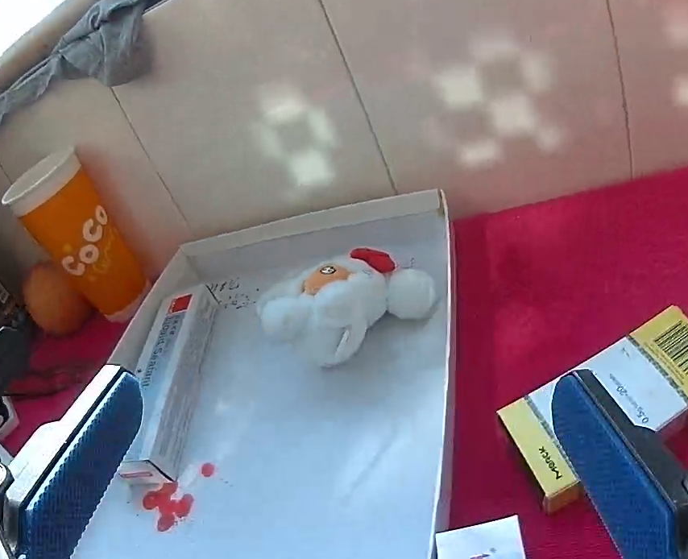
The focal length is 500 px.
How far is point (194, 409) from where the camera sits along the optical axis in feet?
1.110

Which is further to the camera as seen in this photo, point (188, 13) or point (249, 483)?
point (188, 13)

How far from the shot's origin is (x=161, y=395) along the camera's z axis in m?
0.319

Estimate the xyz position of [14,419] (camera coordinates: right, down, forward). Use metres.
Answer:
(-0.319, 0.143, 0.393)

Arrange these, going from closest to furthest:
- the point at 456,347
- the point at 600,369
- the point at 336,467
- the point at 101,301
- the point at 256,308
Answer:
1. the point at 600,369
2. the point at 336,467
3. the point at 456,347
4. the point at 256,308
5. the point at 101,301

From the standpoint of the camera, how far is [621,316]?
26.5 centimetres

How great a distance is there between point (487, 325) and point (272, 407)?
0.488 ft

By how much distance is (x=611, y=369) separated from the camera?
220 millimetres

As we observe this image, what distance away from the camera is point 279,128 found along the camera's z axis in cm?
37.9

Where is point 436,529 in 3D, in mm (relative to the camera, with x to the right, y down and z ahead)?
(37, 104, 184)

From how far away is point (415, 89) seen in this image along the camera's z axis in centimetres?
34.2

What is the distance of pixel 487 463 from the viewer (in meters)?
0.236

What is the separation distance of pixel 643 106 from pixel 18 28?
761mm

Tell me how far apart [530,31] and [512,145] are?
0.090m

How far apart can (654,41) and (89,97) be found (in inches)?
18.35

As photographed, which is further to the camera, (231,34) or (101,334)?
(101,334)

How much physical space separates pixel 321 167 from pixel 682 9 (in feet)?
1.038

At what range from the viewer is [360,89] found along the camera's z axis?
0.348m

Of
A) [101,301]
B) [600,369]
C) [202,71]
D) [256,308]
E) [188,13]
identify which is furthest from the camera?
[101,301]

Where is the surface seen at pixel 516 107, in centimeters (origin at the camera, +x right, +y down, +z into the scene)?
(12.9, -12.6, 33.7)

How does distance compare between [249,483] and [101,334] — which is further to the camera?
[101,334]

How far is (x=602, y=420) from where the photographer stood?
85 mm

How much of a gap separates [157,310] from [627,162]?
412 millimetres
